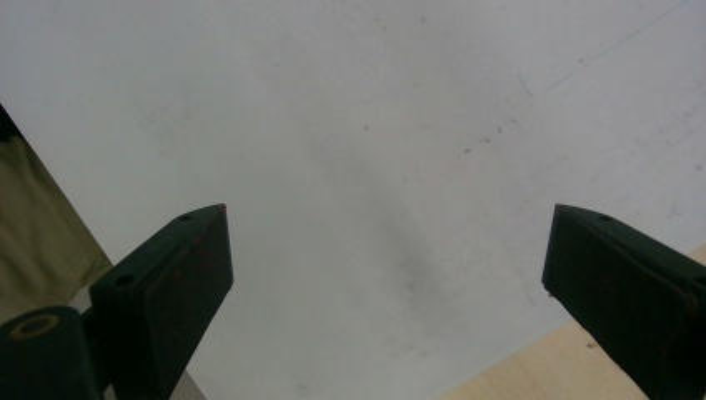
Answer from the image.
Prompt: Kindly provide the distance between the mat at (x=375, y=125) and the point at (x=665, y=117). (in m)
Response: Close to 0.156 metres.

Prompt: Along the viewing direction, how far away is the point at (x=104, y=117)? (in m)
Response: The camera is 0.201 metres from the point at (x=104, y=117).

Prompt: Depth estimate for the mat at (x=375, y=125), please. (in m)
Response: It's about 0.198 metres away.

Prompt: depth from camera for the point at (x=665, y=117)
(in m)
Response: Close to 0.194 metres.

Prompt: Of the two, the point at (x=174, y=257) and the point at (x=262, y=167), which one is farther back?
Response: The point at (x=262, y=167) sits farther back.

